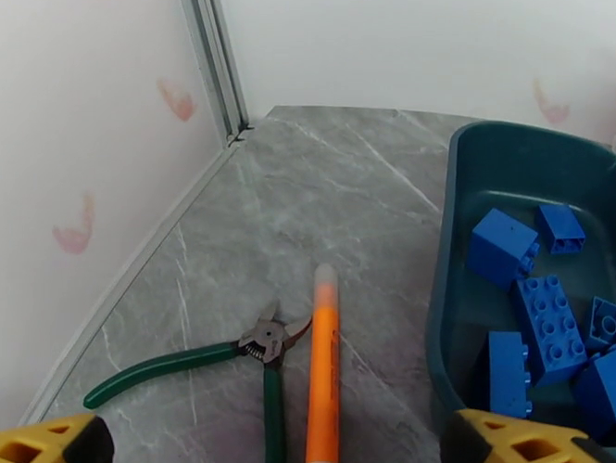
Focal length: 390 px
how much left or right till im lined up with the teal tray @ <506, 166>
Measure in centimeters. Round it.
18 right

Which direction, left or right, aligns the end effector with the lego @ <545, 317>?
right

how far away is the lego @ <545, 317> from the camera in this shot
Measure in centimeters. Round it. Just the number.
18

How far must I push the gripper forward so the fingertips line up with the teal tray @ <506, 166>, in centimeters? Round it. Just the number.
20

